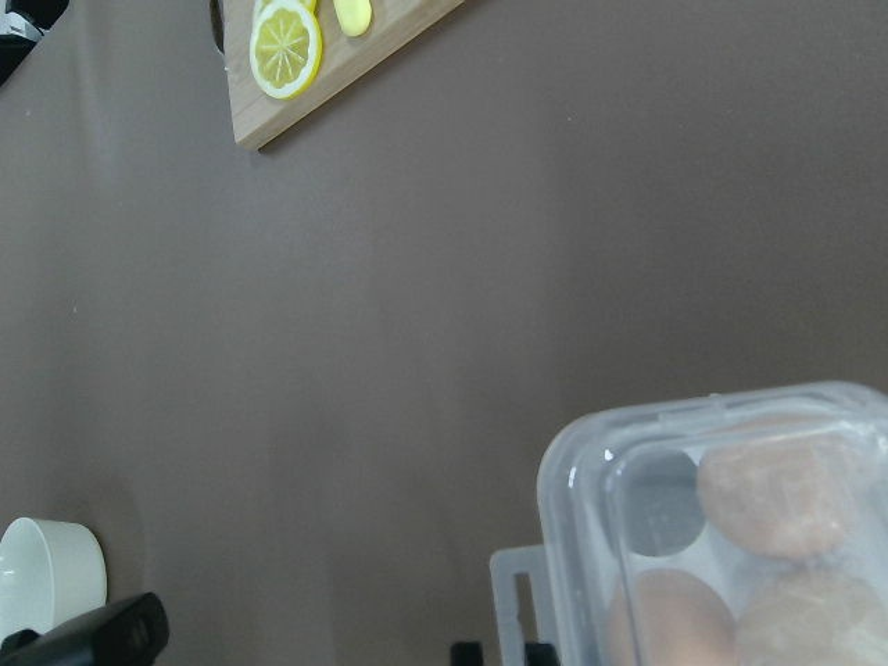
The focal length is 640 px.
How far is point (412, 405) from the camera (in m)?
0.342
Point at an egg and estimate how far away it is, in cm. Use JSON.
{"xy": [683, 625], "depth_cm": 21.4}
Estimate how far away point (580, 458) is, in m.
0.272
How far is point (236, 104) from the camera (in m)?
0.437
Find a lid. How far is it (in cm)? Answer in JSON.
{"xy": [716, 534], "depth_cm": 21.5}
